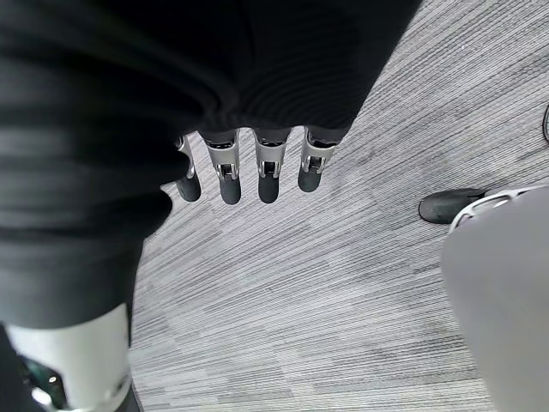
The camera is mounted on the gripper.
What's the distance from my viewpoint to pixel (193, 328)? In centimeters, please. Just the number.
111.0

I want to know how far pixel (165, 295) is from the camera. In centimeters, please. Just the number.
119.7

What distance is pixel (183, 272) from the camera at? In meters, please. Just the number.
1.080

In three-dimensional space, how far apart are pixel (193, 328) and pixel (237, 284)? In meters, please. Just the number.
0.371

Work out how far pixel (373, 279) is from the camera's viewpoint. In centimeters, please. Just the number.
63.4

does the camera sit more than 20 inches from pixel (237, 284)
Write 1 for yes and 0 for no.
1

